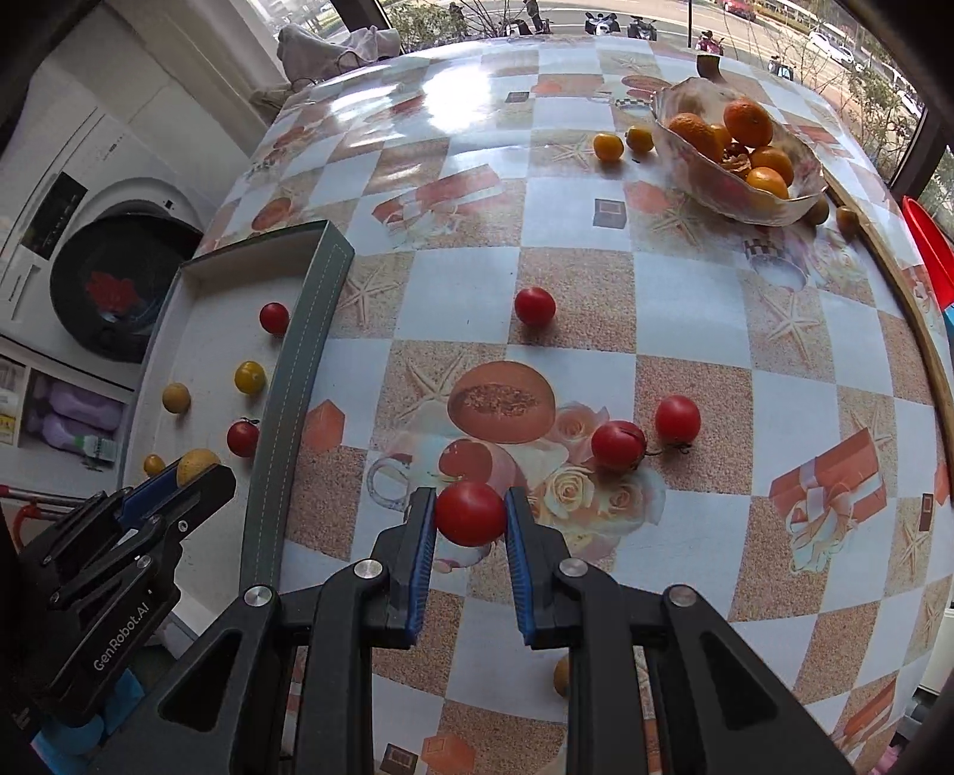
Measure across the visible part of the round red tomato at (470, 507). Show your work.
Physical size ≈ 2.0 cm
Edge pixels: (470, 481), (470, 546)
Size in the image = 546 − 481 = 65 px
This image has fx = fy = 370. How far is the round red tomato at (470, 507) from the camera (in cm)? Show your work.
Depth = focal length × physical size / size in the image = 370 × 2.0 / 65 = 11.4 cm
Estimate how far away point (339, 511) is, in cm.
18.8
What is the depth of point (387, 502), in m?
0.182
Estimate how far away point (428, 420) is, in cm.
18.6
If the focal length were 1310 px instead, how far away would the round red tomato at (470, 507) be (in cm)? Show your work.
Depth = focal length × physical size / size in the image = 1310 × 2.0 / 65 = 40.3 cm
